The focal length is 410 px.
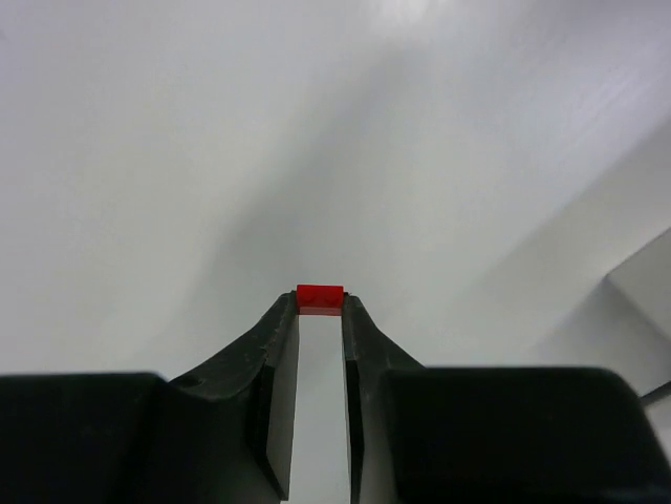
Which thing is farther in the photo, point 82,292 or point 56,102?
point 82,292

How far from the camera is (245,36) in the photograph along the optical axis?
0.720 ft

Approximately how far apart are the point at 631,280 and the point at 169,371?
13.04 inches

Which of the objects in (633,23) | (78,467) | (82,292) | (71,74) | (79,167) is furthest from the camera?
(82,292)

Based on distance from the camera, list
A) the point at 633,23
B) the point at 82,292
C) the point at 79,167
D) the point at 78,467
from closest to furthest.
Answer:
the point at 78,467, the point at 633,23, the point at 79,167, the point at 82,292

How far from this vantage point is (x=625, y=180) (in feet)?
0.76

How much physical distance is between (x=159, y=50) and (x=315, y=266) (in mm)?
155

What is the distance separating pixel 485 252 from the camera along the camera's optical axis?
0.850 feet

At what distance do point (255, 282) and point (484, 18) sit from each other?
0.21m

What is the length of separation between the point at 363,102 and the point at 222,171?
3.74 inches

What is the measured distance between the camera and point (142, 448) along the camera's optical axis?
0.117ft

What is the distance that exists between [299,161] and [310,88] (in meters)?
0.04

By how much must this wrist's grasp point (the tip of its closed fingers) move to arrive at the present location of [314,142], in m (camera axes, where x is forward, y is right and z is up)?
(0.091, -0.008, 0.083)

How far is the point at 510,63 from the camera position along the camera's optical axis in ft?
0.70

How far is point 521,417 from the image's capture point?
0.03 metres

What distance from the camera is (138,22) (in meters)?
0.22

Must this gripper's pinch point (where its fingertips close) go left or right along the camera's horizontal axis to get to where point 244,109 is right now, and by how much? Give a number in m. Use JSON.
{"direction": "left", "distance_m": 0.048}

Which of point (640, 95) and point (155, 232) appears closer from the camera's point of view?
point (640, 95)

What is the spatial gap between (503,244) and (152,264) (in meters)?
0.24

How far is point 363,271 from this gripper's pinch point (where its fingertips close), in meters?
0.13

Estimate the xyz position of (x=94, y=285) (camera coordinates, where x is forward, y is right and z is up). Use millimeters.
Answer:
(300, -180, -24)

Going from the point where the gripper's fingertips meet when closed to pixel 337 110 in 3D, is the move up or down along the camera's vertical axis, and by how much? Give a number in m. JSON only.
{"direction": "up", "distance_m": 0.098}

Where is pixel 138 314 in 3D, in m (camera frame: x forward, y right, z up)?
(0.307, -0.151, -0.047)

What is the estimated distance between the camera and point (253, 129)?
24.0 cm

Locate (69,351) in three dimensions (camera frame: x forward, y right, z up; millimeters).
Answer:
(331, -219, -80)

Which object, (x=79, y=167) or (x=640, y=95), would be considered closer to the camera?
(x=640, y=95)

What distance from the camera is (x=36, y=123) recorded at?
0.25 meters
